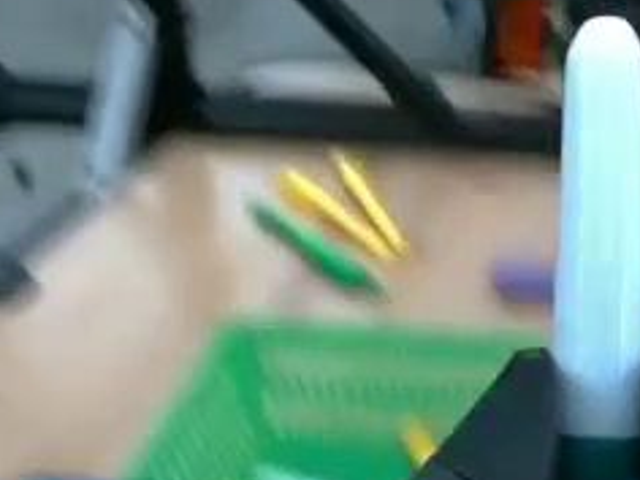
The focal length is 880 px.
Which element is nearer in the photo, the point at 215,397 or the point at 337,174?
the point at 215,397

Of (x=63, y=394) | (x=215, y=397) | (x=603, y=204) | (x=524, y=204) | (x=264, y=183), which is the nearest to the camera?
(x=603, y=204)

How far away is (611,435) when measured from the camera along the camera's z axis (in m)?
0.09

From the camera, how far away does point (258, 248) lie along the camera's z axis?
56.9 centimetres

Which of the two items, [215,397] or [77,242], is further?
[77,242]

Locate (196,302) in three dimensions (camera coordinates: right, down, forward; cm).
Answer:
(-6.6, 3.5, 52.1)

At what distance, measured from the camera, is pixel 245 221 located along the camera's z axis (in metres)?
0.60

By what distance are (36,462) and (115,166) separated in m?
0.29

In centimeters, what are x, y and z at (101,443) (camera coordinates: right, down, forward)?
(-9.5, 9.2, 42.5)

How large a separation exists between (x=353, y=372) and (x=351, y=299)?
0.13 meters

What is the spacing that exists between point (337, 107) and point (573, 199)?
0.64 meters

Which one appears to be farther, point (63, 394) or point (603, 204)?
point (63, 394)

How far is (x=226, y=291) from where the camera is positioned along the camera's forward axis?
1.729 feet

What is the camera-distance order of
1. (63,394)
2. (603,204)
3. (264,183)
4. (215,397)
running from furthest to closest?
(264,183) > (63,394) > (215,397) > (603,204)

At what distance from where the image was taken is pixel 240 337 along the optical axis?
0.39 meters

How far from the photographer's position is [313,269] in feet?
1.77

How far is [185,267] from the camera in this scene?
557 mm

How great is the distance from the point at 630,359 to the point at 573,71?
1.39 inches

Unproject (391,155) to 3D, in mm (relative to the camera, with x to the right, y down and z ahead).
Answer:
(57, -65, 680)

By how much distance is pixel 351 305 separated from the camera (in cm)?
50.2

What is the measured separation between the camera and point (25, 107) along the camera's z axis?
0.78 m

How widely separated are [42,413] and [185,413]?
0.12 meters
